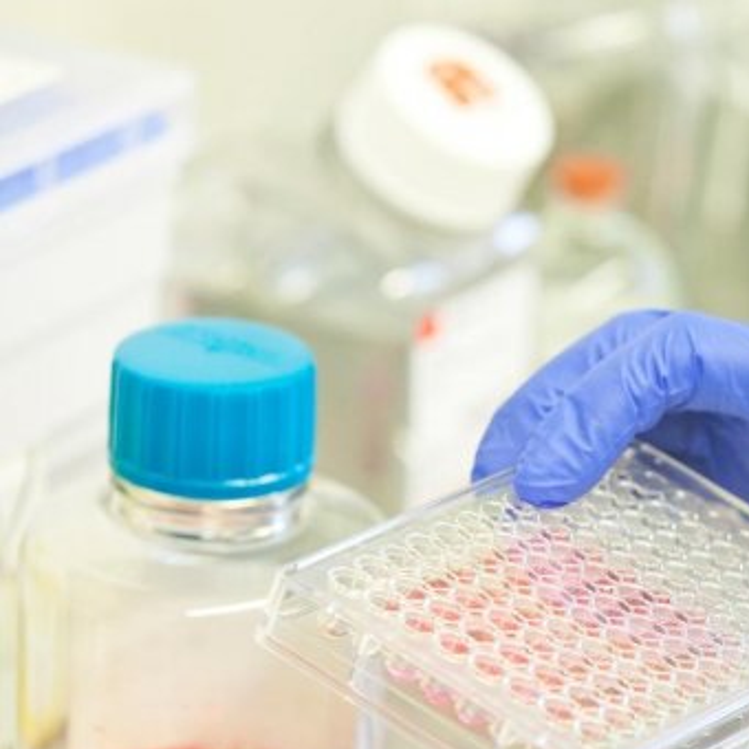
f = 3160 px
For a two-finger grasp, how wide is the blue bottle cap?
I'd say 46 mm.
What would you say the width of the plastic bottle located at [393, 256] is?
108 mm wide.
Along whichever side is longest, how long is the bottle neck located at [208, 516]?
45 mm or so.
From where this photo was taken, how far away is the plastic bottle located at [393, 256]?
Around 984 mm.
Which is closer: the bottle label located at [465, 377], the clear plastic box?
The clear plastic box is closer.
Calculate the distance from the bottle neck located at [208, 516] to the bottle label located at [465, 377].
It comes to 236 mm.
